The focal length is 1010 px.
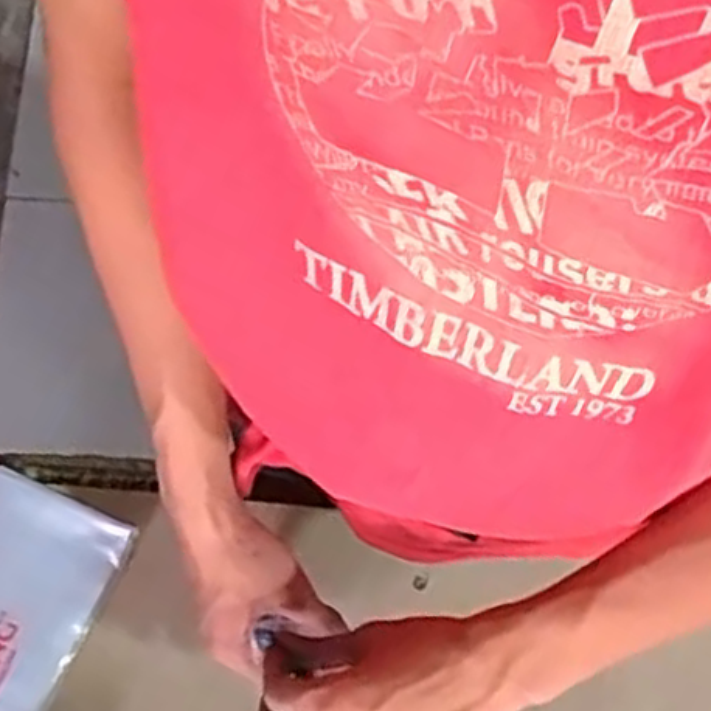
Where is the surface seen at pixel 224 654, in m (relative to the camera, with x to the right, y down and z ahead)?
(-0.073, 0.168, 0.563)

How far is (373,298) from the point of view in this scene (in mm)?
353

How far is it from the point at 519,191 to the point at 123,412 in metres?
1.480

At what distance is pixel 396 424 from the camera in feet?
1.342

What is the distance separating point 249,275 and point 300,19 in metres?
0.130

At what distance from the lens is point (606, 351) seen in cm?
33.1

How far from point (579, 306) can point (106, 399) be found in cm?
146.2

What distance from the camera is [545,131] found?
0.857ft

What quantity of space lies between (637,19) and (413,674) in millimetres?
334

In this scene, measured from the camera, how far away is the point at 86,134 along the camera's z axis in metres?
0.439

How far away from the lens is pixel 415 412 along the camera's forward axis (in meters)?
0.399

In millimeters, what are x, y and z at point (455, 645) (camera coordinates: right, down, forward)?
(48, 137, 471)

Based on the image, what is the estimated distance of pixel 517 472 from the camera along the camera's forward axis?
0.409m

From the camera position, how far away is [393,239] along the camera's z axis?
12.90 inches

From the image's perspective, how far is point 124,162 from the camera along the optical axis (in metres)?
0.443

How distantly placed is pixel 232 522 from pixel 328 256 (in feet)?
0.791

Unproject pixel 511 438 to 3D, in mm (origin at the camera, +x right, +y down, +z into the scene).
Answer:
(62, 33, 395)

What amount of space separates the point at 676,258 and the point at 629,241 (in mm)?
14
